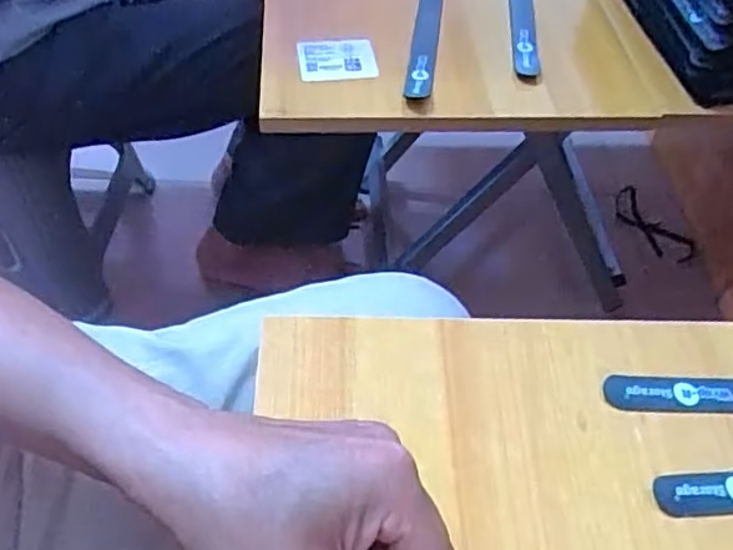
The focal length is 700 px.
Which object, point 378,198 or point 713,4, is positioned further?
point 378,198

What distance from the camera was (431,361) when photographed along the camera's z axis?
373 mm

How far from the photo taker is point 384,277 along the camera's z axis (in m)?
0.470

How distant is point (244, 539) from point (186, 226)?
0.992 meters

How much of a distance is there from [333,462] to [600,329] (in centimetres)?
19.8

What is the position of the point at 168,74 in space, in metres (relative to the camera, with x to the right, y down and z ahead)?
(-0.196, -0.199, 0.679)

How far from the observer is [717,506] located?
33.8cm

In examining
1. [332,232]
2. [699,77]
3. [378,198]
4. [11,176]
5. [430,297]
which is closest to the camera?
[430,297]

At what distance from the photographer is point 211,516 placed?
255mm

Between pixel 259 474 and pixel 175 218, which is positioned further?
pixel 175 218

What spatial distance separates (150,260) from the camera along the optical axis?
1.226m

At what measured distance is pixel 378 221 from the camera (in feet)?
3.662

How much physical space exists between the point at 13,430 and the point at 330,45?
0.378m

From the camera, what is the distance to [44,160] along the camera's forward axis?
784 mm

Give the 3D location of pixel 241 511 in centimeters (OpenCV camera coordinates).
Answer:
(-4.5, 8.4, 25.3)

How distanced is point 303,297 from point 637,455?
0.224m

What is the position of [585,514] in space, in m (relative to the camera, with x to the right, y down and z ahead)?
(0.101, 0.110, 0.330)

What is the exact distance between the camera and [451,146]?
118.3 centimetres

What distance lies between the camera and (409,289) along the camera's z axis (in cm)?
47.0

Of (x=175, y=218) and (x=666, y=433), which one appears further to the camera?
(x=175, y=218)

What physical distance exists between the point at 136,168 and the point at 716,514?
98.0 centimetres

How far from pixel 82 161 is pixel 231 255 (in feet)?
1.157

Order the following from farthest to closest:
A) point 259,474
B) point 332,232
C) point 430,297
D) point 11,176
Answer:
point 332,232, point 11,176, point 430,297, point 259,474
